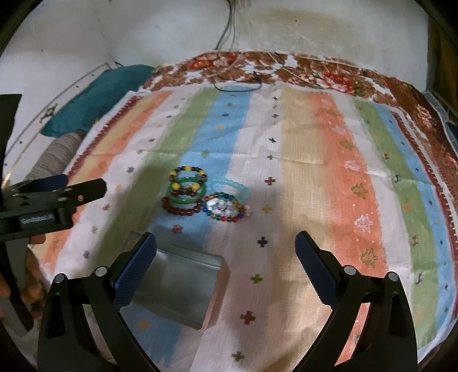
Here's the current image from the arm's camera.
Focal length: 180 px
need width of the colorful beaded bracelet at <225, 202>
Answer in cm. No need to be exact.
5
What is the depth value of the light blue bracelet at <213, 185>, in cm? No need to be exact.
32
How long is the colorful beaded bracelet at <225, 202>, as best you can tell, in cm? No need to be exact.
7
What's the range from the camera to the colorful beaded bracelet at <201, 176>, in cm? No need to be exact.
34
